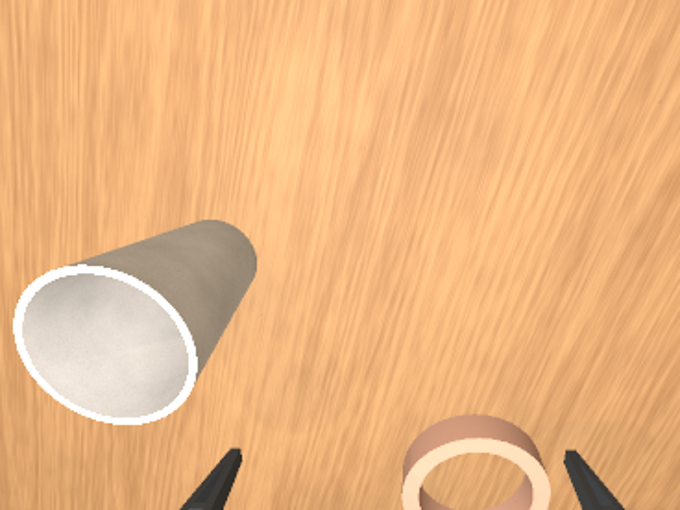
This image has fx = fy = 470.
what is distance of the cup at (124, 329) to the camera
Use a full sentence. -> In camera coordinates, the cup at (124, 329) has a depth of 24.1 centimeters.
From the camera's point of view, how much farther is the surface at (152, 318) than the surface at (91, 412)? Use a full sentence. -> The surface at (152, 318) is more remote from the camera than the surface at (91, 412) by 5.6 centimeters.
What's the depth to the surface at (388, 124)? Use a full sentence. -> The surface at (388, 124) lies at roughly 25.3 centimeters from the camera.
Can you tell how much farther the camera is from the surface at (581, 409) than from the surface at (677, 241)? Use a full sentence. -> The surface at (581, 409) is more remote from the camera than the surface at (677, 241) by 4.2 centimeters.
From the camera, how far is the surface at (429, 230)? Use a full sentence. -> The range from the camera to the surface at (429, 230) is 26.6 centimeters.
